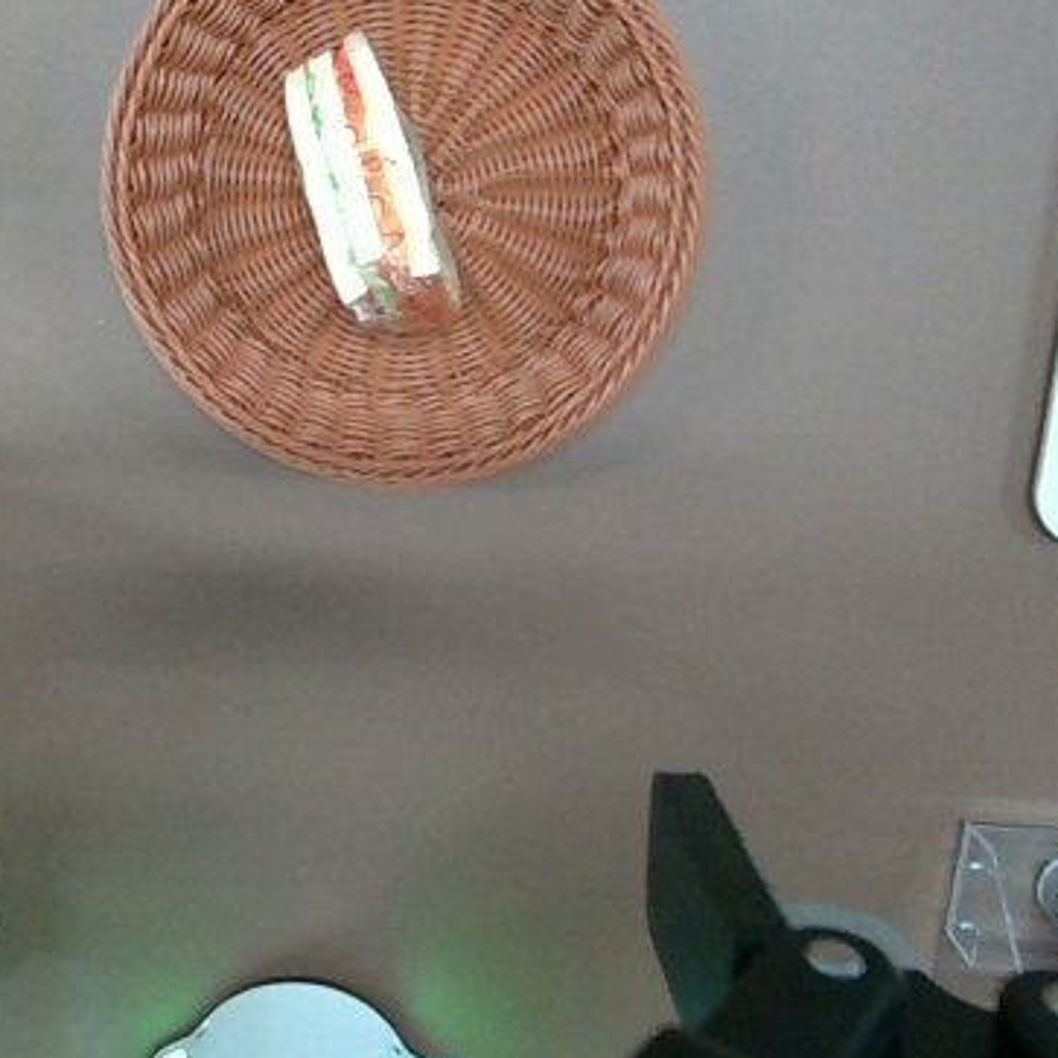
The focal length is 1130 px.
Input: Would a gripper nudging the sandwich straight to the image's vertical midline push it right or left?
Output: Right.
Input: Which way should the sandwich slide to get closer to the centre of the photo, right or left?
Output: Right.
